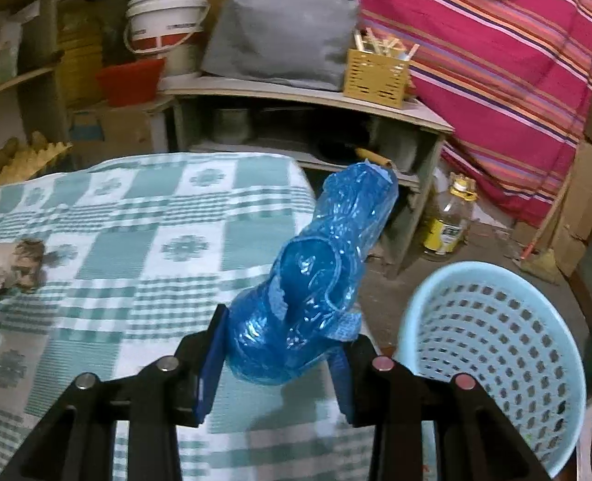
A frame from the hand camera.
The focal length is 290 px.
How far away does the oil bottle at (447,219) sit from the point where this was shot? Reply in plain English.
Its depth is about 976 mm.
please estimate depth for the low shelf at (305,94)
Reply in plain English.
It's roughly 644 mm from the lens.
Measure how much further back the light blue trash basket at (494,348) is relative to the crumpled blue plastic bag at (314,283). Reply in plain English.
The light blue trash basket at (494,348) is 207 mm farther back.
